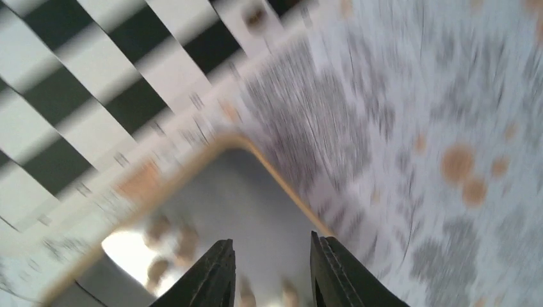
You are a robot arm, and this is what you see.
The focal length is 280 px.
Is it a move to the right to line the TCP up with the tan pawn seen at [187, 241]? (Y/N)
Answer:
N
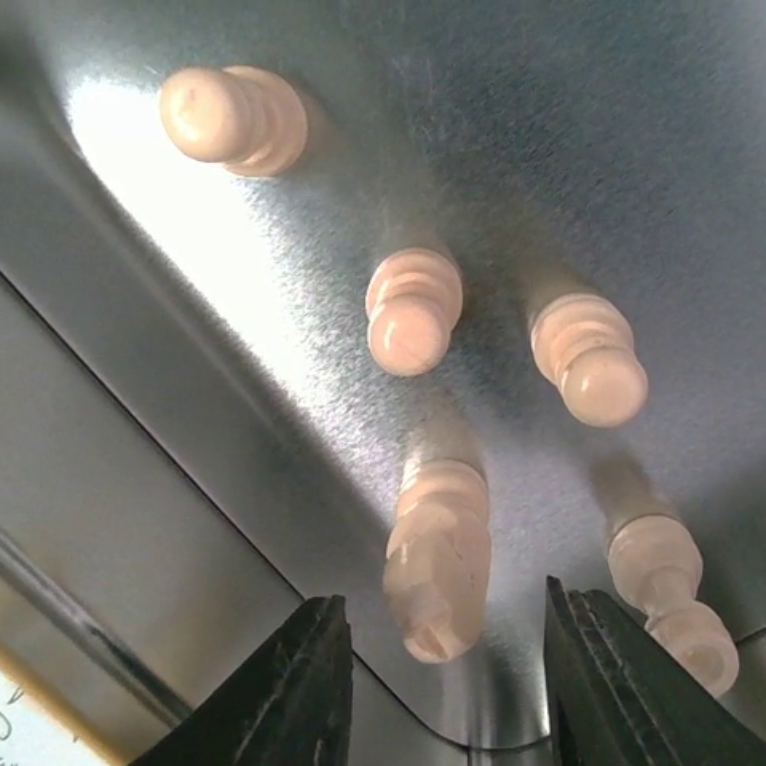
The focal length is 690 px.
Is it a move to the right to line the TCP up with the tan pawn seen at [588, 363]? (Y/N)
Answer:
Y
